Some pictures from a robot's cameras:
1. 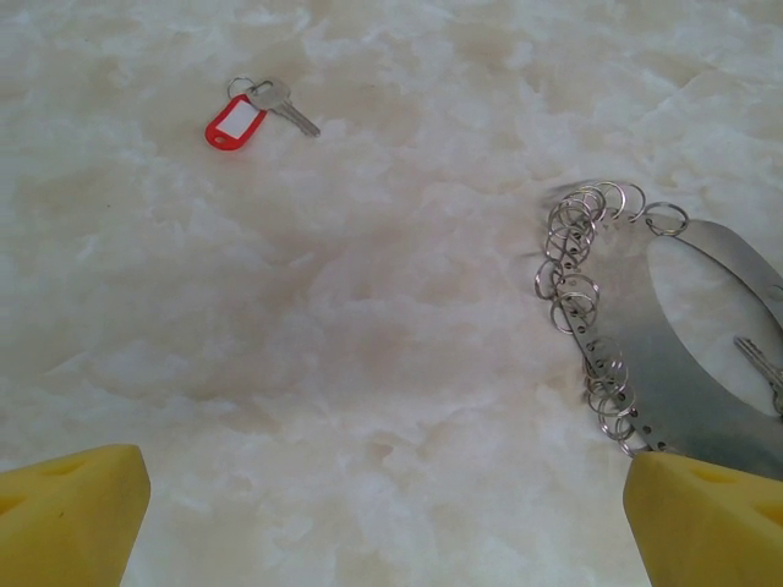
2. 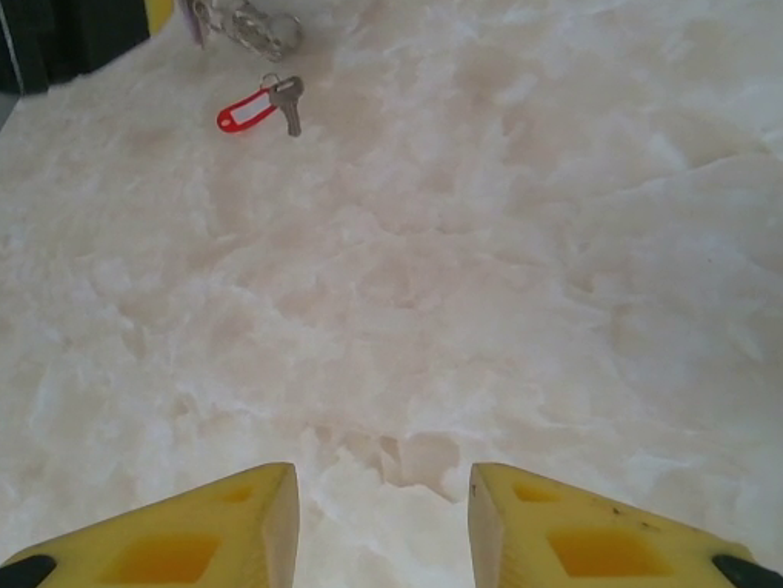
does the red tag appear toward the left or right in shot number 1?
left
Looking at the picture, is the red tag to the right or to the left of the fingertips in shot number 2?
left
